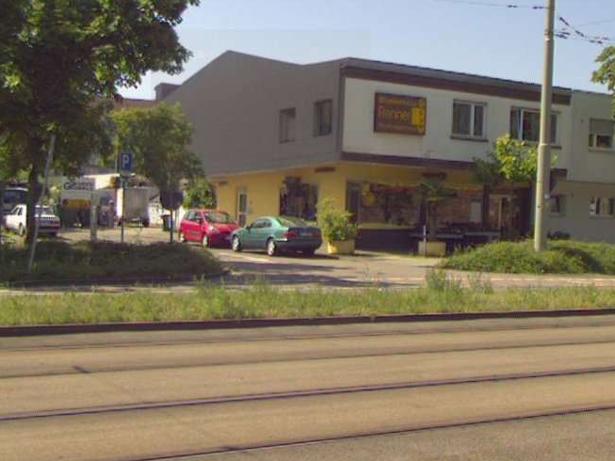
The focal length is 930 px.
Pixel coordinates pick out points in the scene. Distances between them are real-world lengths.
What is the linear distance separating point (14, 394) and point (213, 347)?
317 cm

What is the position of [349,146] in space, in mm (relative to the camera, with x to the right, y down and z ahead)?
(1543, -2998, 34621)

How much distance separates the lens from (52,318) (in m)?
10.8

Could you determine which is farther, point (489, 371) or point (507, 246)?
point (507, 246)

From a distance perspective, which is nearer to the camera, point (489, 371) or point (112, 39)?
point (489, 371)

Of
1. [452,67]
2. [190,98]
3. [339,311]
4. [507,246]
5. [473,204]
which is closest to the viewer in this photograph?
[339,311]

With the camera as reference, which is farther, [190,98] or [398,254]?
[190,98]

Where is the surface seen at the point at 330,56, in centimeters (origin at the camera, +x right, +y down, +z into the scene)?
(79, -614, 3435)

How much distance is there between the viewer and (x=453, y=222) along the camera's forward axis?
127ft

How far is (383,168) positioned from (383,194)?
8.99 m

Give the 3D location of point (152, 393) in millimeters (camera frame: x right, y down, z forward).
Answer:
(-1273, 1287, 7520)

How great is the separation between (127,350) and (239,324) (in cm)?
249

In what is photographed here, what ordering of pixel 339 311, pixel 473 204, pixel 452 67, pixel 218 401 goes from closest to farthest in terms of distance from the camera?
pixel 218 401, pixel 339 311, pixel 452 67, pixel 473 204

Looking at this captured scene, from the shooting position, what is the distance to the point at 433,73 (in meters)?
36.7

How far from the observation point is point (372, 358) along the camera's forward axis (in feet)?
31.3

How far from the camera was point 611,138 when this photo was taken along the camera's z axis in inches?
1670

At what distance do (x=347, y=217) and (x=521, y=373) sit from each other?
24866mm

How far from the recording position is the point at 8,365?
840 cm

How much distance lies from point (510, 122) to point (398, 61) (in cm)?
672

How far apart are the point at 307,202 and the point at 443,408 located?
1296 inches

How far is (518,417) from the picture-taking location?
7.18m

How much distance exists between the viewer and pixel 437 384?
8.50 meters

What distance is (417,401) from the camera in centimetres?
758
